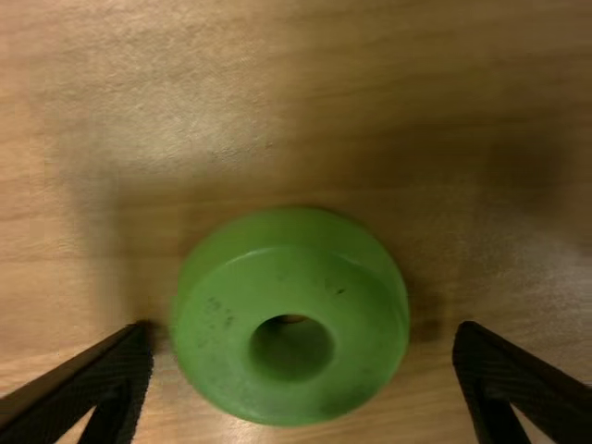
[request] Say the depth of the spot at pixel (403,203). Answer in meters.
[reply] 0.084 m.
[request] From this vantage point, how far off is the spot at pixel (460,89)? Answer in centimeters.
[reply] 7.4 cm.
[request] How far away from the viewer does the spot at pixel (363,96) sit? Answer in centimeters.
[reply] 7.4 cm.
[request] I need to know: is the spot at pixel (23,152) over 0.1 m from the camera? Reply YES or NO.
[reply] NO.
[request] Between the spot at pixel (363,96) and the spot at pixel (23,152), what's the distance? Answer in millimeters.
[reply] 72 mm.
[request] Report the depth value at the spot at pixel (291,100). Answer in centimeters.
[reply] 7.3 cm.
